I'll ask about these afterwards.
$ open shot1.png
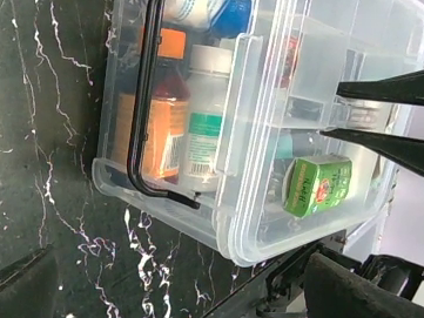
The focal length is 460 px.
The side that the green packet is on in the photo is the right.
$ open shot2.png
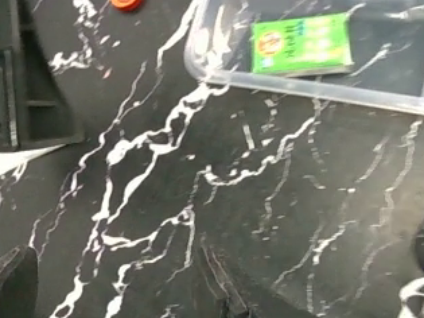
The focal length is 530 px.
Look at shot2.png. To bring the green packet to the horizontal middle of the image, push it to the left.
